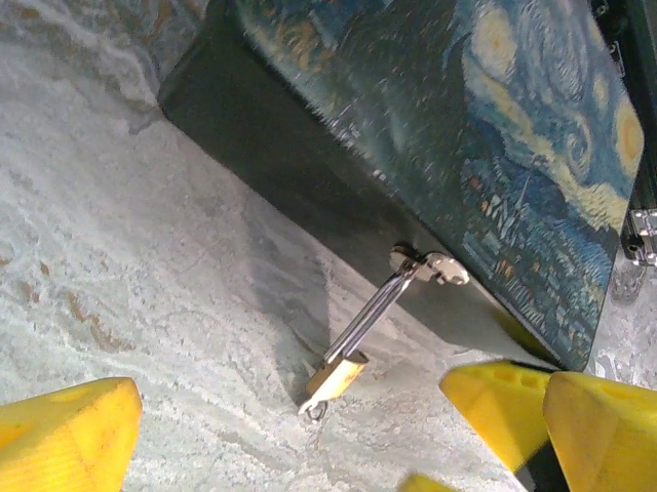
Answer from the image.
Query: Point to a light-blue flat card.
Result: can't see any light-blue flat card
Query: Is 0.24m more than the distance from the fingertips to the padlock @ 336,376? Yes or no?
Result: yes
